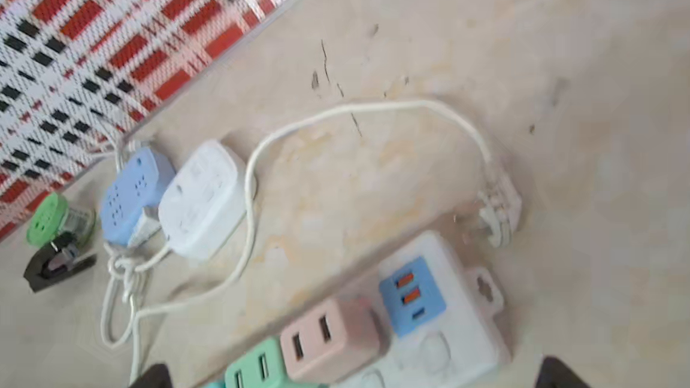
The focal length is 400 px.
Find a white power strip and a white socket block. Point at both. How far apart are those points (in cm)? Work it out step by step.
White power strip: at (456, 348), depth ≈ 21.4 cm
White socket block: at (204, 205), depth ≈ 38.1 cm
Offset across the image ≈ 20.1 cm
Depth offset = 38.1 - 21.4 = 16.7 cm
Total distance = √(offset across the image² + depth offset²) = √(20.1² + 16.7²) = 26.1 cm
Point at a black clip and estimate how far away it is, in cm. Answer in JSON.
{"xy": [52, 265], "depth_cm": 51.1}
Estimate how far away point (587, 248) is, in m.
0.224
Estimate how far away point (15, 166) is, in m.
0.684
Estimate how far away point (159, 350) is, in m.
0.378
